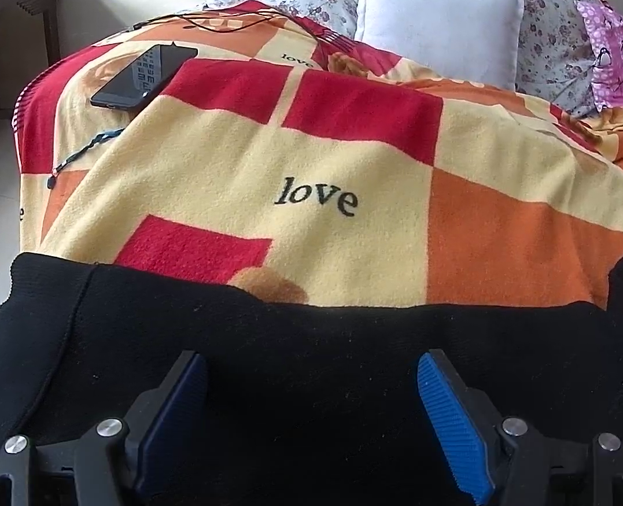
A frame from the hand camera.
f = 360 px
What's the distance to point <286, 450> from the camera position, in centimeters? It's roughly 11.1 centimeters from the lens.
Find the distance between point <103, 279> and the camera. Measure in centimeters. Close to 13.2 centimeters.
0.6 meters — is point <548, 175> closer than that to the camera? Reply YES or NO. YES
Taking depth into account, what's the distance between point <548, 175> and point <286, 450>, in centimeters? My estimate is 28.4 centimeters.
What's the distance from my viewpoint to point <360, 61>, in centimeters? Its depth is about 61.2 centimeters.
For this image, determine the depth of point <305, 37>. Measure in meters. Roughly 0.607 meters.
